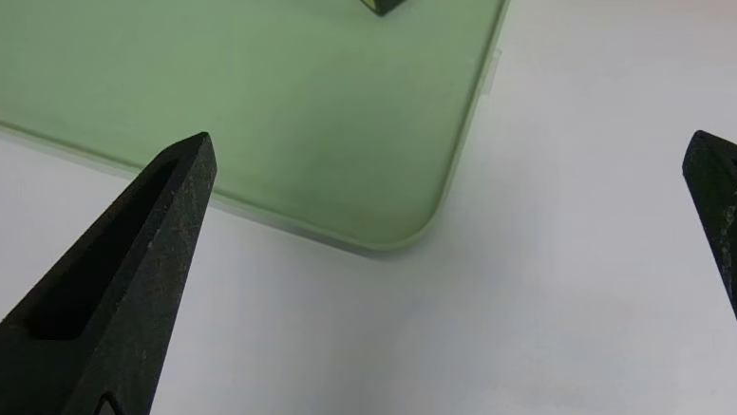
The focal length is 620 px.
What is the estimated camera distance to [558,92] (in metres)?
0.348

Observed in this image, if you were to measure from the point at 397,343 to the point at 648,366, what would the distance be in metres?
0.125

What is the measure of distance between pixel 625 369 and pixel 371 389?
12.7cm

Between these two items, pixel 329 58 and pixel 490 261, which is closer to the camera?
pixel 490 261

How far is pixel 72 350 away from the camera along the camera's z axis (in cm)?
7.2

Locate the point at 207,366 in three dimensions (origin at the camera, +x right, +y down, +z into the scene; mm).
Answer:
(-85, 83, 333)

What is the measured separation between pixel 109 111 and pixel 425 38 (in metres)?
0.199

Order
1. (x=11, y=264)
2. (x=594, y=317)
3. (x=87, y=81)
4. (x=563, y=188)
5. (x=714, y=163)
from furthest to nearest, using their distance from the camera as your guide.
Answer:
1. (x=87, y=81)
2. (x=11, y=264)
3. (x=563, y=188)
4. (x=594, y=317)
5. (x=714, y=163)

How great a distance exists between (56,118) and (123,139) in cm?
4.9

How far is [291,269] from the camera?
13.44 inches

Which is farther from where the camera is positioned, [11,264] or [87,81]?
[87,81]

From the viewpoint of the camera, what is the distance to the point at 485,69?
35.4 cm

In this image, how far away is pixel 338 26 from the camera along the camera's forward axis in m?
0.378

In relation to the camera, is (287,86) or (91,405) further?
(287,86)

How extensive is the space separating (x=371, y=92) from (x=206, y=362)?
17.6 cm

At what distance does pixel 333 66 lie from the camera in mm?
371

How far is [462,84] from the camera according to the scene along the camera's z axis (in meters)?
0.356

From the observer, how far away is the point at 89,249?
0.088 meters

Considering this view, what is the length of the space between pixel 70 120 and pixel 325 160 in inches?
6.47

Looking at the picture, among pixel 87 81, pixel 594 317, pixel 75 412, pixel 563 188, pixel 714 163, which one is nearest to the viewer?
pixel 75 412

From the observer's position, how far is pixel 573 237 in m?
0.324

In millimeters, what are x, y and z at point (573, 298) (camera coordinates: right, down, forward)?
(106, 47, 316)

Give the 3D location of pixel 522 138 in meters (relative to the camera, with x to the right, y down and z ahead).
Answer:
(0.087, -0.039, 0.343)
